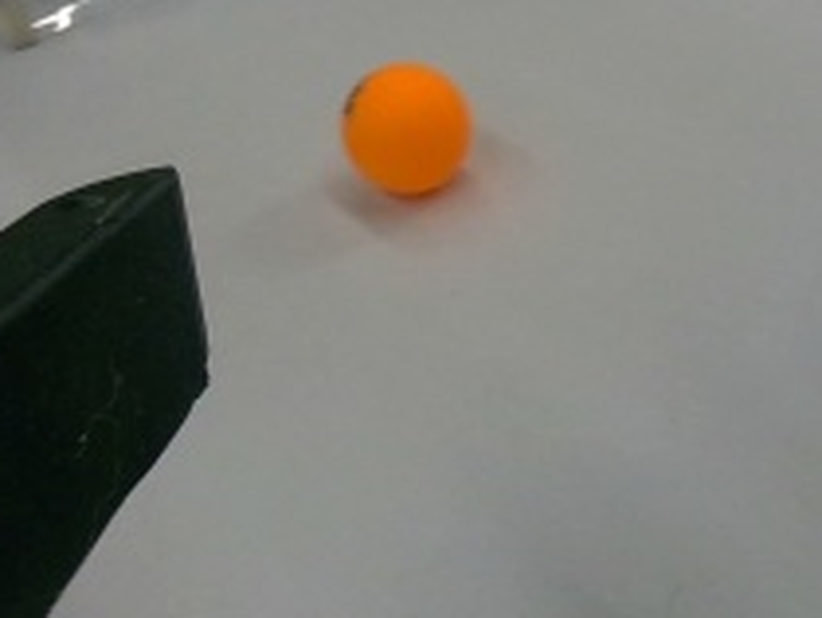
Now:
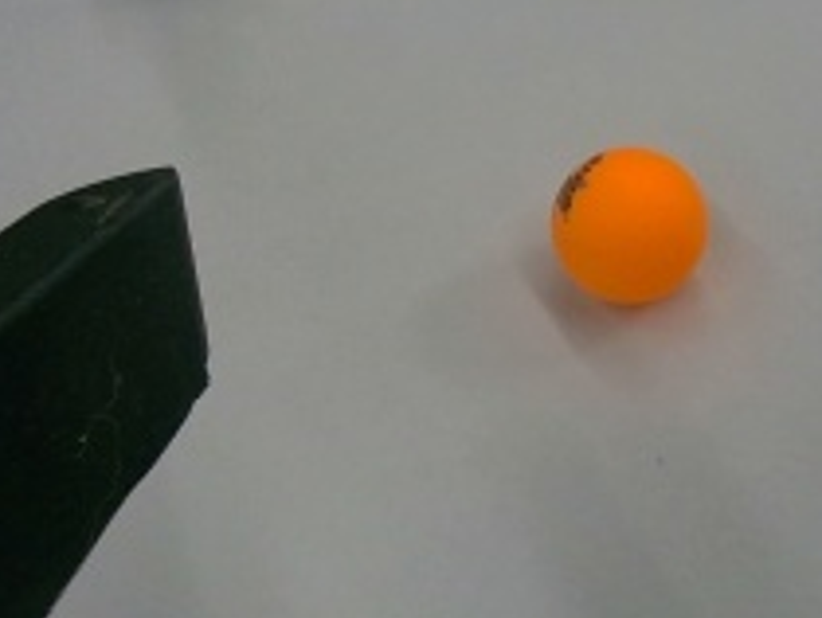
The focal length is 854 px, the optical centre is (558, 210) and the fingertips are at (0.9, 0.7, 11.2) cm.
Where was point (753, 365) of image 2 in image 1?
[526, 222]
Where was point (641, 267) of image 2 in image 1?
[420, 157]
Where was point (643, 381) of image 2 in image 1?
[434, 245]
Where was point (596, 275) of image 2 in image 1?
[382, 167]
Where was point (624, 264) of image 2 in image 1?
[404, 154]
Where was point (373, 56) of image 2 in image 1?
[176, 76]
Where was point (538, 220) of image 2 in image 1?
[330, 141]
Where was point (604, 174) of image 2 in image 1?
[382, 81]
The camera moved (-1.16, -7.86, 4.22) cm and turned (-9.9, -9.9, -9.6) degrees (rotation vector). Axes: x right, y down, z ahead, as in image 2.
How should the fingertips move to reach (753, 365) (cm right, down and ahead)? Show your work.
In image 1: (526, 222)
Lens distortion: small
Corrected for the turn = (526, 222) rotated by (9.9, 9.9, 9.6) degrees = (686, 80)
Shift in y = 80 - 365 = -285 px
Pixels from centre = 80 - 210 = -130 px
Depth = (focal length * move down - pixels from centre * move ahead) / shift = (854 * (-7.86) - (-130) * 4.22) / (-285) = (-6712.44 - (-548.6)) / (-285) = -6163.84 / (-285) = 21.6 cm
Right of the camera = (x - centre x) * depth / focal length = (753 - 558) * 21.6 / 854 = 4.9 cm
Down from the camera = (y - centre y) * depth / focal length = (365 - 210) * 21.6 / 854 = 3.9 cm
From the fingertips = (right, down, depth) - fingertips = (4.9, 3.9, 21.6) - (0.9, 0.7, 11.2) = (4.0, 3.2, 10.4) cm
Is that point where the fingertips would close? no
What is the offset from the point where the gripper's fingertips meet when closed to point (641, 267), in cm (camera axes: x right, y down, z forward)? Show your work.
In image 1: (420, 157)
Lens distortion: small
Corrected for the turn = (420, 157) rotated by (9.9, 9.9, 9.6) degrees = (590, -3)
Shift in y = -3 - 267 = -270 px
Pixels from centre = -3 - 210 = -213 px
Depth = (focal length * move down - pixels from centre * move ahead) / shift = (854 * (-7.86) - (-213) * 4.22) / (-270) = (-6712.44 - (-898.86)) / (-270) = -5813.58 / (-270) = 21.5 cm
Right of the camera = (x - centre x) * depth / focal length = (641 - 558) * 21.5 / 854 = 2.1 cm
Down from the camera = (y - centre y) * depth / focal length = (267 - 210) * 21.5 / 854 = 1.4 cm
From the fingertips = (right, down, depth) - fingertips = (2.1, 1.4, 21.5) - (0.9, 0.7, 11.2) = (1.2, 0.7, 10.3) cm
Is that point where the fingertips would close? no
